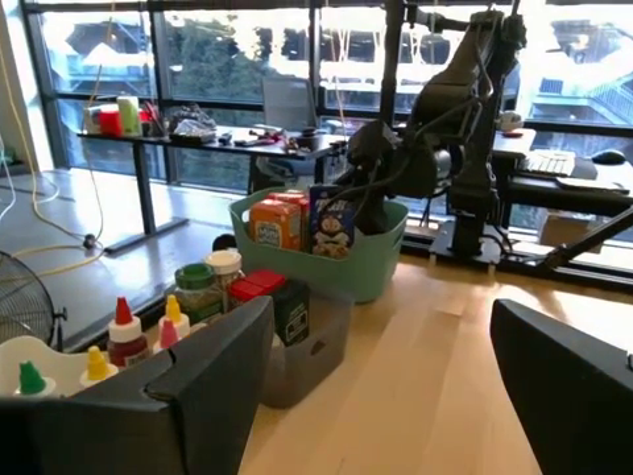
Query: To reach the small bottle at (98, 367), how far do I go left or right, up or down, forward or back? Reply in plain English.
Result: The small bottle at (98, 367) is 19.7 cm left, 14.6 cm down and 17.5 cm forward.
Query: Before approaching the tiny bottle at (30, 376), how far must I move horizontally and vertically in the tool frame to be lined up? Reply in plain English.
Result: To center the tiny bottle at (30, 376) on the tool axis, the gripper moves 23.4 cm left and 13.9 cm down.
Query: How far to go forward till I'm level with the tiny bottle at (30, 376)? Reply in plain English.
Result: Approx. 15.5 cm.
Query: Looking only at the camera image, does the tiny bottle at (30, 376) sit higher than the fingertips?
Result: No.
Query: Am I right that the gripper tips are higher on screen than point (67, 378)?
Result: Yes.
